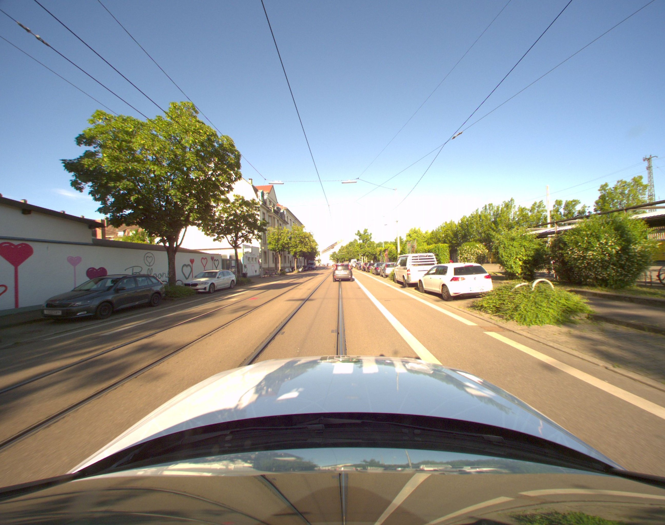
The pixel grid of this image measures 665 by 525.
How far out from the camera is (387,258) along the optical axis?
136 feet

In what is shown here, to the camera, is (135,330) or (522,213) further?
(522,213)

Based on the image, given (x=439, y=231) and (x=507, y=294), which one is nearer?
(x=507, y=294)

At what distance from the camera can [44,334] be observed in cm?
702

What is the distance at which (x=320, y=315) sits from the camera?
7286 millimetres

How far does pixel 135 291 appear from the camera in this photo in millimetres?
10075

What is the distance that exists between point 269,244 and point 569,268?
3477cm

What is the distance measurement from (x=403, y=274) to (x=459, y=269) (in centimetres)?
571

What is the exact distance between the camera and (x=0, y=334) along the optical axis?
639cm

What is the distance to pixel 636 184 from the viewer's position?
22432 mm

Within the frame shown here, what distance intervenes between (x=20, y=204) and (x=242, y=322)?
1073cm

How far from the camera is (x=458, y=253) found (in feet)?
53.4

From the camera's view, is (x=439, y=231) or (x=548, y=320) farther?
(x=439, y=231)

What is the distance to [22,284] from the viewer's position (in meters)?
9.43

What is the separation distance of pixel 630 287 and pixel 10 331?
61.5 feet

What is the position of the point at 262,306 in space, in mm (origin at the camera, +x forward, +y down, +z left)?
(9245, 1684, 2792)

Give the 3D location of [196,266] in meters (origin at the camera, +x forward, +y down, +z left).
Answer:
(20.85, 0.47, 11.81)

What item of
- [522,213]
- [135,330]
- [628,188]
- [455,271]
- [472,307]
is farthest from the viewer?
[522,213]

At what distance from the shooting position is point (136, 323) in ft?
24.5

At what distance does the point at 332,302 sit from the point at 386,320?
11.5 feet

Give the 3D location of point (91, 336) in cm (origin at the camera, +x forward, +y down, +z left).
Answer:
(622, 187, 615)

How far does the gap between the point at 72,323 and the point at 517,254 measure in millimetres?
17254

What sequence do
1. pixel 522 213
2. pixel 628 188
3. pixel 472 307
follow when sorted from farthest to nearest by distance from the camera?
1. pixel 522 213
2. pixel 628 188
3. pixel 472 307
